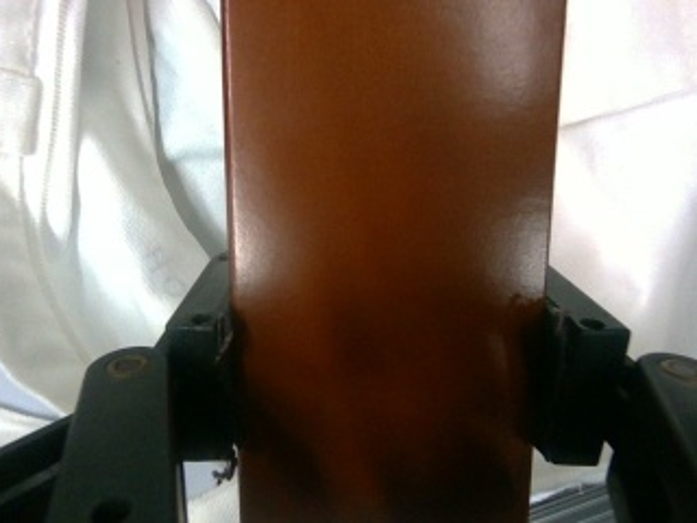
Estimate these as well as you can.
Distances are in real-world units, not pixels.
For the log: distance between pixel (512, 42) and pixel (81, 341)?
About 161 mm, straight-line.
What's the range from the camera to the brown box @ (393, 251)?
78 mm, roughly.
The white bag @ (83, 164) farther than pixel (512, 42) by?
That's about 83 mm.
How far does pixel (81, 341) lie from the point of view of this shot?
Looks like 163 mm.
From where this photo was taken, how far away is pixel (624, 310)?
206 mm or so.
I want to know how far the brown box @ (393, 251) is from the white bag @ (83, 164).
It's about 131 mm.
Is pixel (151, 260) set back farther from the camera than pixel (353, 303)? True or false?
True
